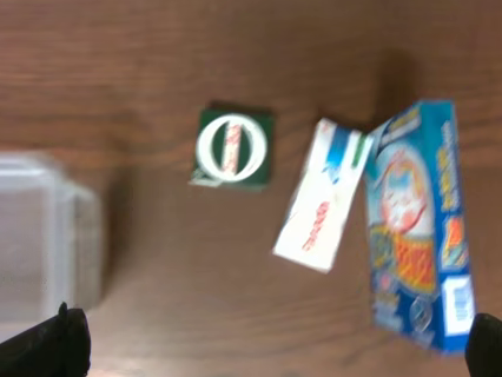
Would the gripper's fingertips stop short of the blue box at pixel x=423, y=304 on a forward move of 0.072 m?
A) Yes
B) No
A
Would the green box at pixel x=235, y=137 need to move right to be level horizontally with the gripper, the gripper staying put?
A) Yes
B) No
A
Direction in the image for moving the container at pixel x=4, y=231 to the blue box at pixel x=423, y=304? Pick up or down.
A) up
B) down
B
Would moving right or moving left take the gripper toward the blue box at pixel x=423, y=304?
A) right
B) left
A
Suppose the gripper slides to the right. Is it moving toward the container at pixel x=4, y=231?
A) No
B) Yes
A
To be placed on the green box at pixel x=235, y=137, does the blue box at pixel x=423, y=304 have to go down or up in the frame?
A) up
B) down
A
